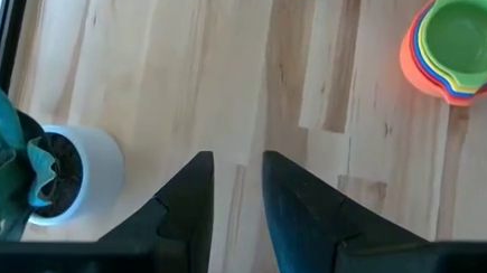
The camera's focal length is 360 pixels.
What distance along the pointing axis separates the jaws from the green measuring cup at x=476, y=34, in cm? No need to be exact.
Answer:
20 cm
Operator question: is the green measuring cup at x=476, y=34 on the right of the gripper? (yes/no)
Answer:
yes
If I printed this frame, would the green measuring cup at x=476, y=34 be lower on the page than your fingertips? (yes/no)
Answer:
no
